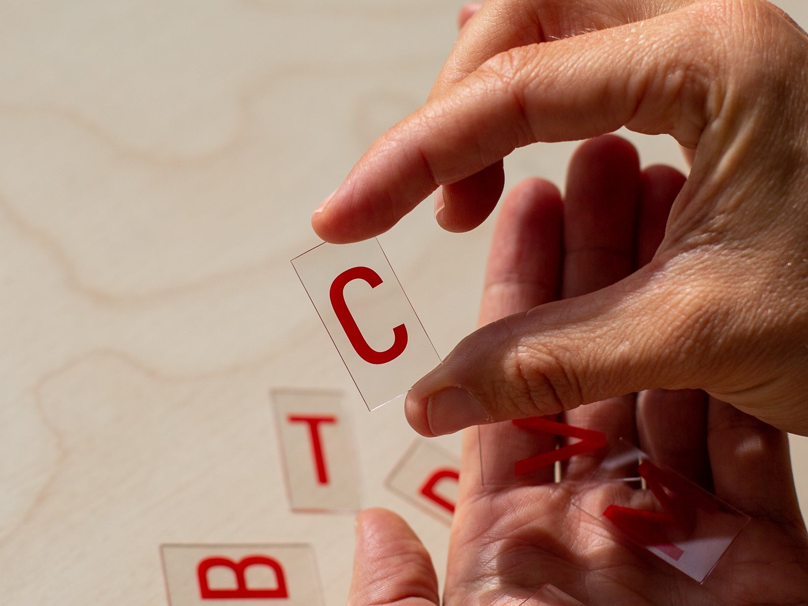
<question>Could you estimate how far the red letter seen at (665,519) is from the camera? No need to be exact.</question>
<answer>The camera is 29 cm from the red letter seen at (665,519).</answer>
<question>how far away is the clear acrylic letter tile seen at (665,516) from the camera in this shot
No need to be exact.</question>
<answer>Somewhere near 30 cm.</answer>
<question>Distance of the letter c seen at (352,324) from the lens? No need to be exact.</question>
<answer>It's roughly 29 cm from the lens.</answer>
<question>Tell me the distance between the camera and the spot at (372,307). No need to be exact.</question>
<answer>Approximately 29 cm.</answer>
